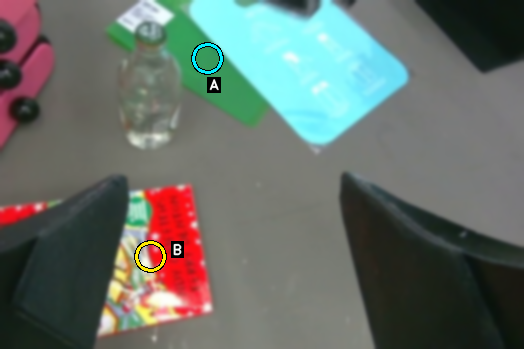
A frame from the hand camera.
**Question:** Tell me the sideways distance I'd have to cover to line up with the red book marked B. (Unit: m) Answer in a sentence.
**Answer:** The lateral offset of the red book marked B from the gripper fingertips is 0.080 m left.

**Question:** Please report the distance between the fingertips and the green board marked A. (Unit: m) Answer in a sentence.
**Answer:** The distance separating the green board marked A from the fingertips is 0.404 m.

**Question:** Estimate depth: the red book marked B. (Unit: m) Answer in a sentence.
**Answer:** The scene depth at the red book marked B is 0.362 m.

